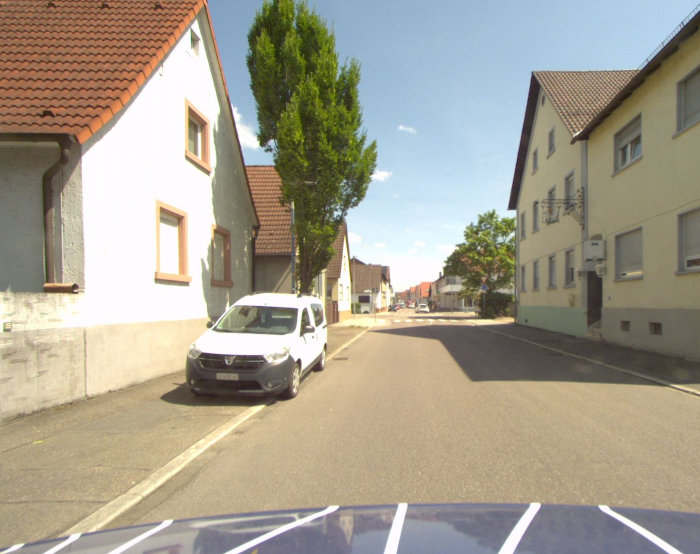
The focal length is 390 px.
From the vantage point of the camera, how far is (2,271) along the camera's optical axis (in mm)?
6819

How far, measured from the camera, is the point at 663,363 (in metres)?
8.78

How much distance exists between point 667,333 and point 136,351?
498 inches

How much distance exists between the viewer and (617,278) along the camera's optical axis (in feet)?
40.4

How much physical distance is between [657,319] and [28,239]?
14019 millimetres

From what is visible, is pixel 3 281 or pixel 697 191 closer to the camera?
pixel 3 281

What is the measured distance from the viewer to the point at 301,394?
25.0ft

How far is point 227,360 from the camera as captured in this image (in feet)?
20.0

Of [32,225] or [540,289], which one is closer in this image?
[32,225]

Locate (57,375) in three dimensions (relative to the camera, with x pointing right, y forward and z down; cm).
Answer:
(-410, 620, 145)

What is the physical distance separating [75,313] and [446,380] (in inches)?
259

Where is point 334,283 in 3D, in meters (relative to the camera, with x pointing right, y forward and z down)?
(-0.87, 32.36, 0.60)

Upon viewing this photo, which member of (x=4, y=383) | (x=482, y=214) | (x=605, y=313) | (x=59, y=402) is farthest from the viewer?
(x=482, y=214)

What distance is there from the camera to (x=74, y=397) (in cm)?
641

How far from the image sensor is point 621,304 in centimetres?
1192

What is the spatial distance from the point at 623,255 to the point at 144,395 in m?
14.1

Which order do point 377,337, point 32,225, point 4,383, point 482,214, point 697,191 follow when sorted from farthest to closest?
point 482,214, point 377,337, point 697,191, point 32,225, point 4,383

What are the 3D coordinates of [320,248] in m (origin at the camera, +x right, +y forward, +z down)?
(-0.70, 11.43, -0.77)

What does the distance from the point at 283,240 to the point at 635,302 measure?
14.7m

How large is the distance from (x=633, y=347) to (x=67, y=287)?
14051 mm

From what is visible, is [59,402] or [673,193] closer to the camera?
[59,402]

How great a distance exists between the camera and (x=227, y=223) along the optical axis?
39.1ft

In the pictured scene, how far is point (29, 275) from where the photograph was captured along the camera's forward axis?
677 cm
